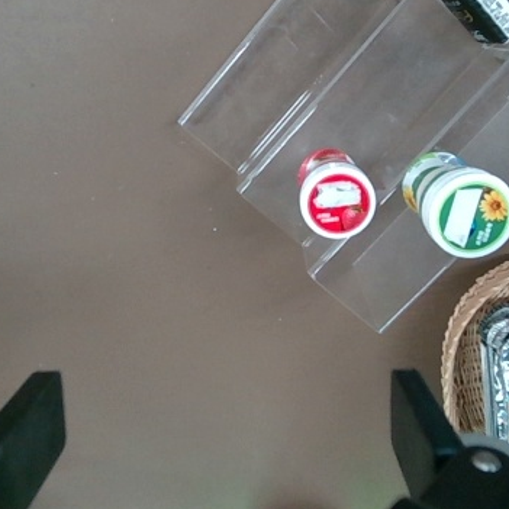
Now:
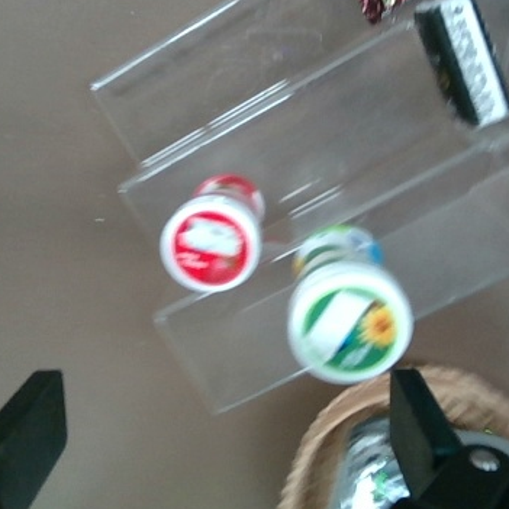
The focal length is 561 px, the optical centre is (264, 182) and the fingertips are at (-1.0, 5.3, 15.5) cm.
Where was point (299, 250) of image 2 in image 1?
[402, 184]
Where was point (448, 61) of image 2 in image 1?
[467, 1]
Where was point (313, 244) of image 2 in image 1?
[414, 174]
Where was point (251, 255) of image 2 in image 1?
[371, 198]
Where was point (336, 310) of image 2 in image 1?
[458, 206]
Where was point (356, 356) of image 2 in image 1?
[483, 234]
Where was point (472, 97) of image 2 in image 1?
[495, 22]
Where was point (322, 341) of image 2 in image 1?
[456, 233]
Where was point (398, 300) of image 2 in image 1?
[499, 184]
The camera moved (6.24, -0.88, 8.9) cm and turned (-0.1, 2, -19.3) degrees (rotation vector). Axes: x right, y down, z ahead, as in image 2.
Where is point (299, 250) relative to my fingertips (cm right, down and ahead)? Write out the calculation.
In image 1: (402, 184)
Lens distortion: small
Corrected for the turn = (402, 184) rotated by (0.1, -2, 19.3) degrees = (374, 225)
Disparity in x = 374 - 299 = 75 px
Pixels from centre = 374 - 264 = 110 px
Depth = (focal length · move right - pixels from centre · move ahead) / disparity = (561 · 6.24 - 110 · 8.9) / 75 = (3500.64 - 979) / 75 = 2521.64 / 75 = 33.6 cm
Right of the camera = (x - centre x) · depth / focal length = (299 - 264) · 33.6 / 561 = 2.1 cm
Down from the camera = (y - centre y) · depth / focal length = (250 - 182) · 33.6 / 561 = 4.1 cm
From the fingertips = (right, down, depth) - fingertips = (2.1, 4.1, 33.6) - (-1.0, 5.3, 15.5) = (3.1, -1.2, 18.1) cm
Would the fingertips close on that exact spot? no
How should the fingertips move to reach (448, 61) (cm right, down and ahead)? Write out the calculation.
In image 1: (467, 1)
Lens distortion: small
Corrected for the turn = (467, 1) rotated by (0.1, -2, 19.3) degrees = (493, 75)
Disparity in x = 493 - 448 = 45 px
Pixels from centre = 493 - 264 = 229 px
Depth = (focal length · move right - pixels from centre · move ahead) / disparity = (561 · 6.24 - 229 · 8.9) / 45 = (3500.64 - 2038.1) / 45 = 1462.54 / 45 = 32.5 cm
Right of the camera = (x - centre x) · depth / focal length = (448 - 264) · 32.5 / 561 = 10.7 cm
Down from the camera = (y - centre y) · depth / focal length = (61 - 182) · 32.5 / 561 = -7.0 cm
From the fingertips = (right, down, depth) - fingertips = (10.7, -7.0, 32.5) - (-1.0, 5.3, 15.5) = (11.7, -12.3, 17.0) cm
Would the fingertips close on that exact spot? no
